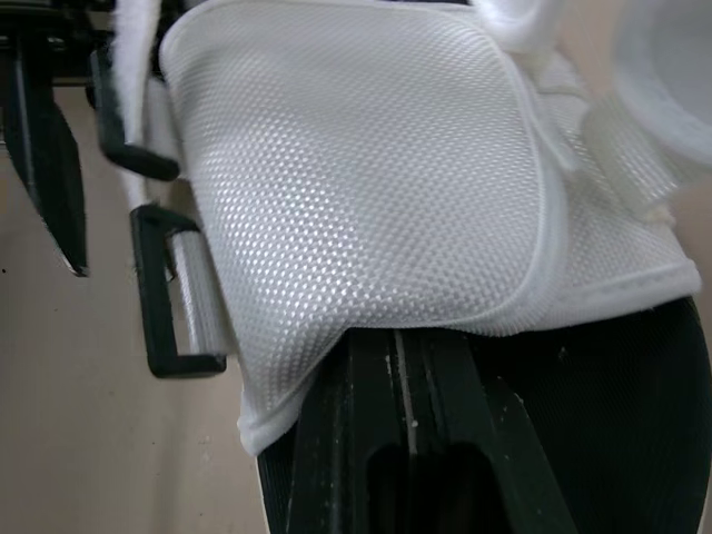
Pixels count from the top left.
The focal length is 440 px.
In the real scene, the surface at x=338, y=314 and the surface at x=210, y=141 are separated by 4.4 centimeters, point to point.
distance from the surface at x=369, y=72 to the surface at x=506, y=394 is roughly 7.0 centimeters
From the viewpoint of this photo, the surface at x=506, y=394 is 6.8 centimeters away.
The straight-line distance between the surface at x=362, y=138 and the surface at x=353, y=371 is 4.4 centimeters.
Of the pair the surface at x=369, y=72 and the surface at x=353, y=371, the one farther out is the surface at x=369, y=72.
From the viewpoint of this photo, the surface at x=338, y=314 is 6.7 centimeters away.
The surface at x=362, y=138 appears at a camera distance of 8.2 centimeters.
